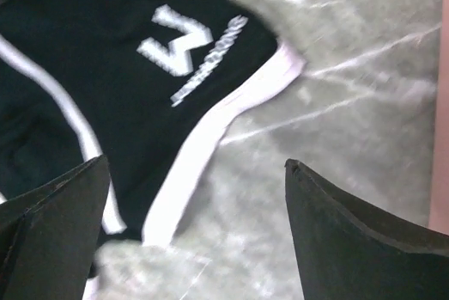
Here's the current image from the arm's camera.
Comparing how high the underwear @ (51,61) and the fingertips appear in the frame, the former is higher.
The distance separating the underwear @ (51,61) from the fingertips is 0.123 meters.
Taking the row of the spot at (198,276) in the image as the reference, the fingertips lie above it.
